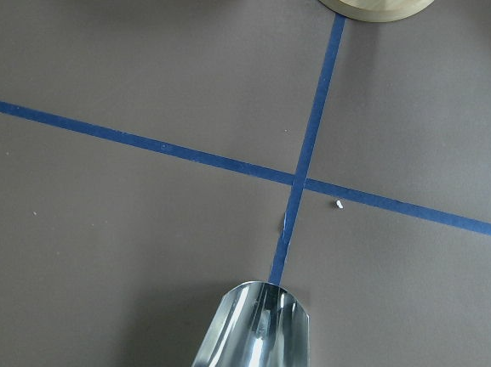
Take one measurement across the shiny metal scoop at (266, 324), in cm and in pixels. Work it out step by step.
True size ≈ 7.8 cm
Endpoints: (210, 324), (308, 324)
Size in pixels = 308 - 210 = 98 px
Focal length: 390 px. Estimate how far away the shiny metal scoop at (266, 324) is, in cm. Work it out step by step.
Distance from the camera = focal length · true size / size in pixels = 390 · 7.8 / 98 = 31.0 cm
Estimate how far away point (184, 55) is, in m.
0.358
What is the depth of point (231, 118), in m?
0.350
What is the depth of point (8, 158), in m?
0.346
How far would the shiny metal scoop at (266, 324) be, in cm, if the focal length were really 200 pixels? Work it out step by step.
Distance from the camera = focal length · true size / size in pixels = 200 · 7.8 / 98 = 15.9 cm
